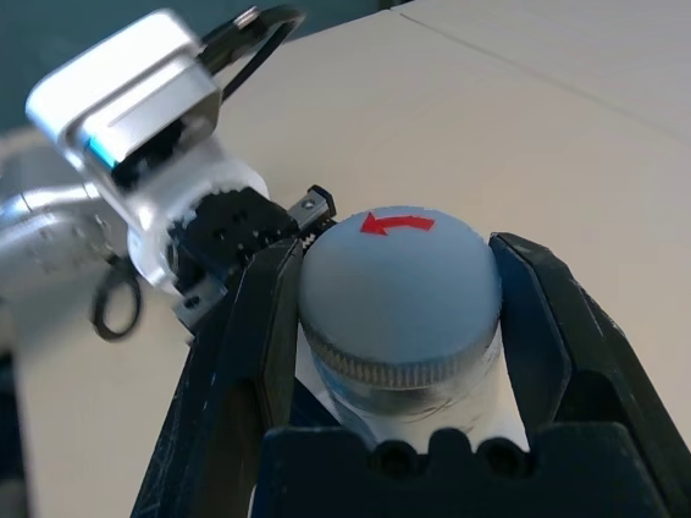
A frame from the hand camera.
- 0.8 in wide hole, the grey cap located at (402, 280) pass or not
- no
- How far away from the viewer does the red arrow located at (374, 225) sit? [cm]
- Roughly 12.8 cm.
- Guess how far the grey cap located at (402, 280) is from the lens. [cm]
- About 11.4 cm.
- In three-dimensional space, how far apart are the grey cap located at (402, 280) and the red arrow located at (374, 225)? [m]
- roughly 0.020 m
